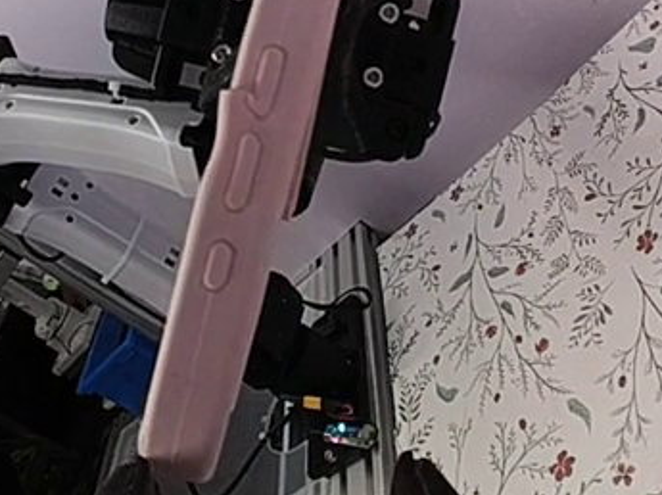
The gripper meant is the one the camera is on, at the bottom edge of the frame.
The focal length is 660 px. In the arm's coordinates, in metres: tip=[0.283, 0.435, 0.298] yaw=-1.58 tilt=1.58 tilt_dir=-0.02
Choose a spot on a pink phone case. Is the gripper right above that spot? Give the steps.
Pink phone case: pixel (265, 123)
Where the gripper would land: (275, 493)
Gap right in the picture: about 0.038 m
Gap up in the picture: about 0.027 m
Picture right, in the arm's axes = (cos(yaw), sin(yaw)) = (cos(-1.58), sin(-1.58)) = (-0.009, -1.000)
Picture up, in the arm's axes = (-sin(yaw), cos(yaw)) = (1.000, -0.009)
Move = gap right * picture right + gap up * picture up = 0.038 * (-0.009, -1.000) + 0.027 * (1.000, -0.009) = (0.027, -0.038) m
Goal = tip + move = (0.283, 0.435) + (0.027, -0.038) = (0.310, 0.397) m
Distance to move = sqrt(0.027^2 + (-0.038)^2) = 0.047 m
Lined up (within 0.02 m)? 0.047 >= 0.02, so no
